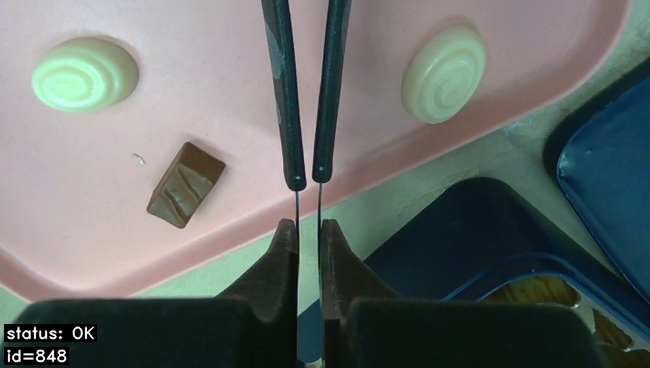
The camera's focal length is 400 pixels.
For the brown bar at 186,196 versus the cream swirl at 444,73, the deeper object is the brown bar.
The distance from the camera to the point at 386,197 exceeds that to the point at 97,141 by 2.7cm.
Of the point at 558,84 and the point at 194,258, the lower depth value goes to the point at 558,84.
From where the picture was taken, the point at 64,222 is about 19.3cm away.
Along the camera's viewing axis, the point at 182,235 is 20.0cm out.
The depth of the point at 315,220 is 19.4cm.
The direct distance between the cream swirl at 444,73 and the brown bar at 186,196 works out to 11.6cm.
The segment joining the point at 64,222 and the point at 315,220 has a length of 12.6cm.
